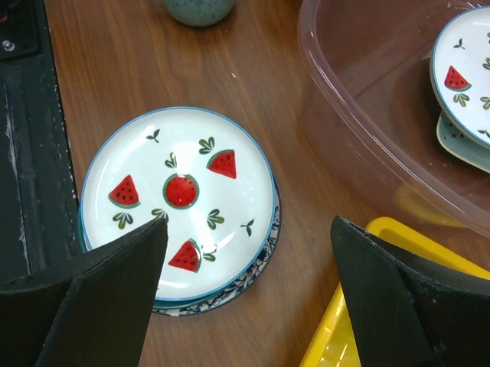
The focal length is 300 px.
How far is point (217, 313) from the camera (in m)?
0.330
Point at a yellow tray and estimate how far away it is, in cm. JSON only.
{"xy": [327, 344], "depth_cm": 27.0}
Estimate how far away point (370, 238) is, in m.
0.112
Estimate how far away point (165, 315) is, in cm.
32.8
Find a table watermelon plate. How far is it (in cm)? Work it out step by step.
Pixel: (182, 164)
Edge pixels: (103, 145), (257, 255)
Apparent size = sqrt((257 - 103)^2 + (255 - 145)^2) = 189 px
Physical size ≈ 20.4 cm
Distance from the camera = focal length * physical size / apparent size = 300 * 20.4 / 189 = 32.4 cm
